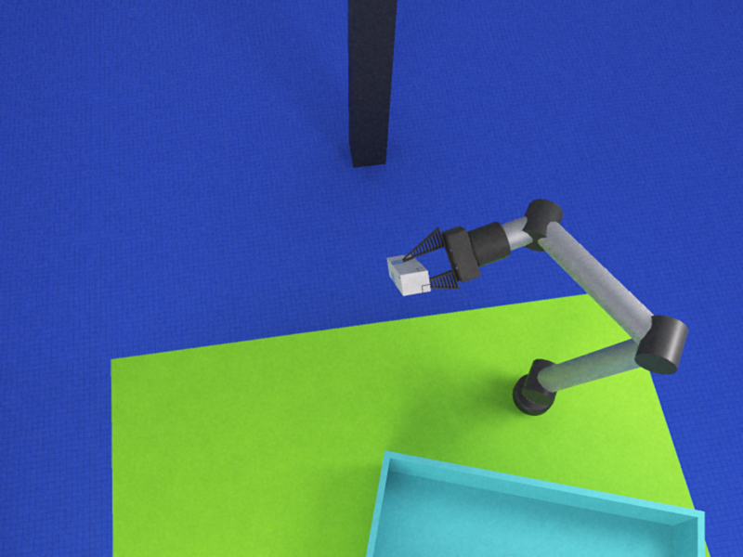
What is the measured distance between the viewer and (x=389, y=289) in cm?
246.1

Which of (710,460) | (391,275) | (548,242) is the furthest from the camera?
(710,460)

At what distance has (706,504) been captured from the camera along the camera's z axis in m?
2.19

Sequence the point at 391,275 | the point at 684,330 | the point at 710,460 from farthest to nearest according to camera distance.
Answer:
the point at 710,460 → the point at 391,275 → the point at 684,330

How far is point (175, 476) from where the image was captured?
1517mm

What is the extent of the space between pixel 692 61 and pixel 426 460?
220.6 centimetres

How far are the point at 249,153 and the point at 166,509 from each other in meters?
1.49

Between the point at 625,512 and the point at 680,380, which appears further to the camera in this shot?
the point at 680,380

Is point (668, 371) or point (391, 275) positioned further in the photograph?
point (391, 275)

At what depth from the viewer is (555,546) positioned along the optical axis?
1473 millimetres

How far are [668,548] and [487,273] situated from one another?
117.1cm

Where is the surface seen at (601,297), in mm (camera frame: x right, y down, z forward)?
(378, 31, 1240)

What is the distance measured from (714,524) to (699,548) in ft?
3.00

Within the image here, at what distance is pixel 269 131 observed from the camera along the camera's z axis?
8.924 feet

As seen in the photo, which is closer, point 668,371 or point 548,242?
point 668,371

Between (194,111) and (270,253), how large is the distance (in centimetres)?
65.7

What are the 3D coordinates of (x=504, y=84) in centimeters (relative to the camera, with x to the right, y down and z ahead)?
(50.1, -72.8, 283.5)

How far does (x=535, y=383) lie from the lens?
4.863 feet

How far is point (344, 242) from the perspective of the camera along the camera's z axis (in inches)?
99.66

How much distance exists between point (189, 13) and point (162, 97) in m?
0.41

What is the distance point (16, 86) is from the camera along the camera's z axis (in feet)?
9.12

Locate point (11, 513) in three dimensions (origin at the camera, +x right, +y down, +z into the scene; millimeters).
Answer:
(-1018, 666, 2134)

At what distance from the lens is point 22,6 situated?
2.95 meters
